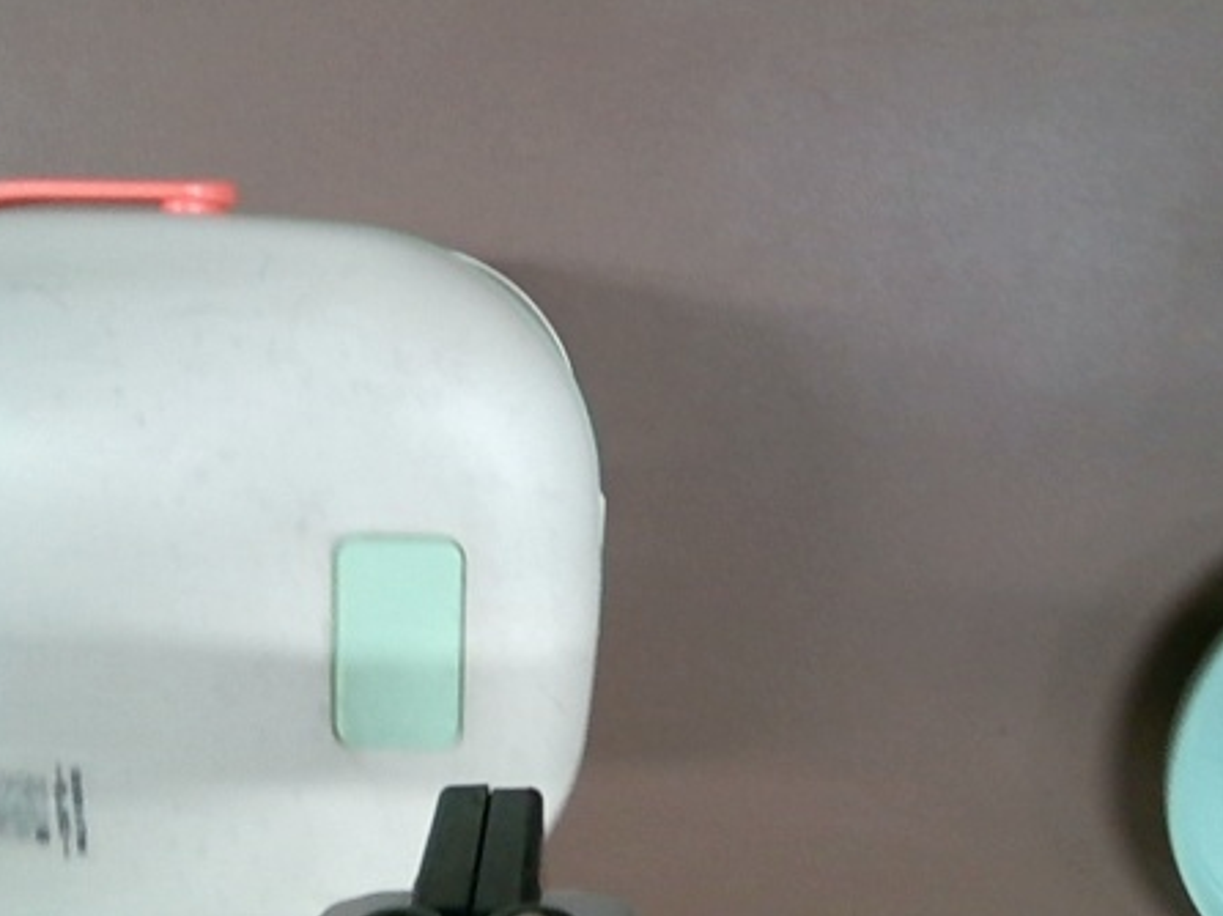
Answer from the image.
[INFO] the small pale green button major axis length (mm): 44
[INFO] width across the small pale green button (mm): 25
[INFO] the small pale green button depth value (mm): 209
